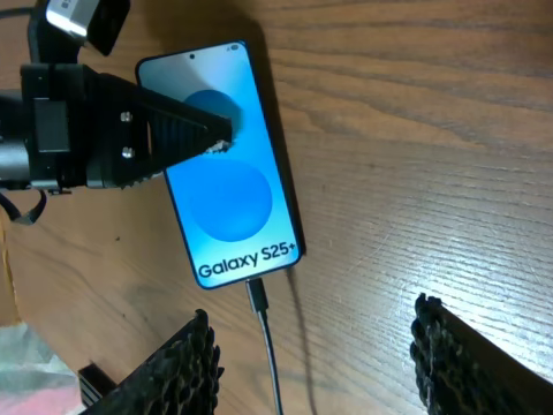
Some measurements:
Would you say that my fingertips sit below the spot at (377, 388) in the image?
No.
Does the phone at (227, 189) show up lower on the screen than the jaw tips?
No.
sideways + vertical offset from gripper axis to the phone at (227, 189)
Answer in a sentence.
To line the gripper up with the phone at (227, 189) in its own frame, it should move 5.0 cm to the left and 2.2 cm down.
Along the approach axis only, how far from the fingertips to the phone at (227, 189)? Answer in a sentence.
Moving straight along its axis, the tool tip reaches the level of the phone at (227, 189) after 15.9 cm.
